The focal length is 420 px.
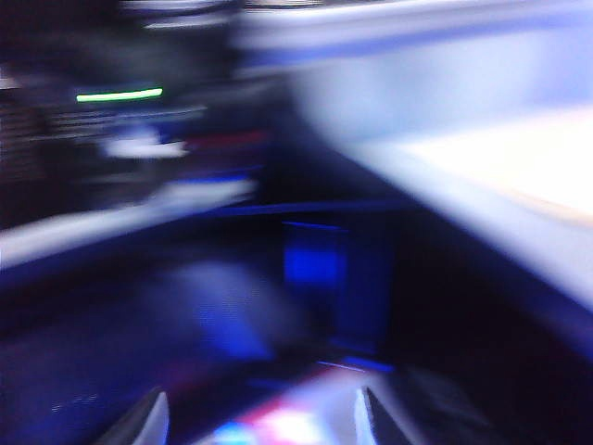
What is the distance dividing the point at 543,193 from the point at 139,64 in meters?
0.233

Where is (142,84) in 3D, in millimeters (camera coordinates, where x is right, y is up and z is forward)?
(-70, 60, 186)

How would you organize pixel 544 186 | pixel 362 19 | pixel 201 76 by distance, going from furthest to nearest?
pixel 362 19 → pixel 544 186 → pixel 201 76

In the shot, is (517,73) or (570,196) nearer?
(570,196)

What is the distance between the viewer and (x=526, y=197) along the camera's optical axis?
253 mm

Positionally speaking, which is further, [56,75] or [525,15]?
[525,15]

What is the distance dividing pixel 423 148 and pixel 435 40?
0.919ft

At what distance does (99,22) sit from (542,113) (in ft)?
1.192

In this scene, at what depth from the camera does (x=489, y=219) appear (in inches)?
9.27

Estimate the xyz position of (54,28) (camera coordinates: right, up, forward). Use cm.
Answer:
(-10.6, 8.3, 18.1)

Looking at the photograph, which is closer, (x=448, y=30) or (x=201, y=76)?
(x=201, y=76)

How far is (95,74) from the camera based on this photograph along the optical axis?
7.38 inches

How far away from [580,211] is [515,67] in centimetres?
47.1

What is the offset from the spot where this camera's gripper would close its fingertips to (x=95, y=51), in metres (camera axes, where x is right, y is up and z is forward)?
(-0.081, 0.111, 0.088)

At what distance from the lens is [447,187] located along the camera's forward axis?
27.2 centimetres

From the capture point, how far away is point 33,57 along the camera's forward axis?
0.612 ft

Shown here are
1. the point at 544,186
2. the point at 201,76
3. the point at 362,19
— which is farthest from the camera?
the point at 362,19

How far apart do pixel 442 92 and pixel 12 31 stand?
0.521 metres

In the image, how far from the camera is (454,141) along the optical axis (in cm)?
33.5

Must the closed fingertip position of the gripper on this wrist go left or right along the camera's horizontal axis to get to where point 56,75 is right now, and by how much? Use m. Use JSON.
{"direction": "left", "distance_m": 0.102}

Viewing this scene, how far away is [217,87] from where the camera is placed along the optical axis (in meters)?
0.182

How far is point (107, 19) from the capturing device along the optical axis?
185mm

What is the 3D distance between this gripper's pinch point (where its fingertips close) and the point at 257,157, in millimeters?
124

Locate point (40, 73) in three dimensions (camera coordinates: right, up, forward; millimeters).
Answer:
(-118, 67, 191)

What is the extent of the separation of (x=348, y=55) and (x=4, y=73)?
0.380 metres

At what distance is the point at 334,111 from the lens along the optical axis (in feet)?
1.717
